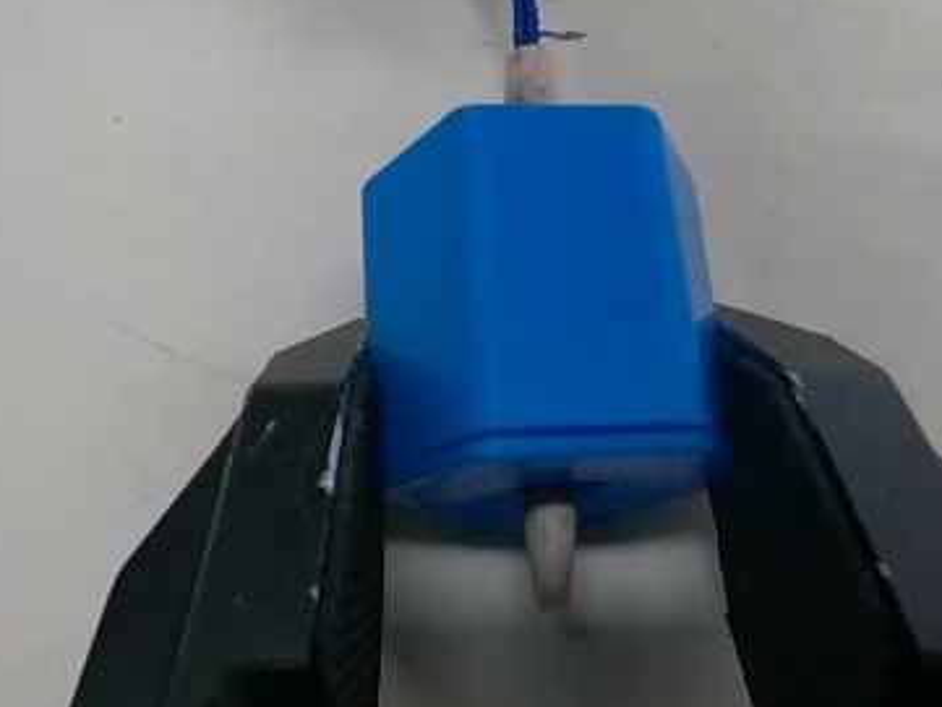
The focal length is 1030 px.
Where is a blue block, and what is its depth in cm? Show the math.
Pixel: (541, 330)
Endpoints: (524, 107), (554, 482)
Size in the image = √((554 − 524)² + (482 − 107)²) = 376 px
Actual size ≈ 3.1 cm
Depth = focal length × actual size ÷ size in the image = 1030 × 3.1 ÷ 376 = 8.5 cm
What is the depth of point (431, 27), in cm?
12.3
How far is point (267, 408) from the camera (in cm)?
7.6
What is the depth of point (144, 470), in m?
0.099
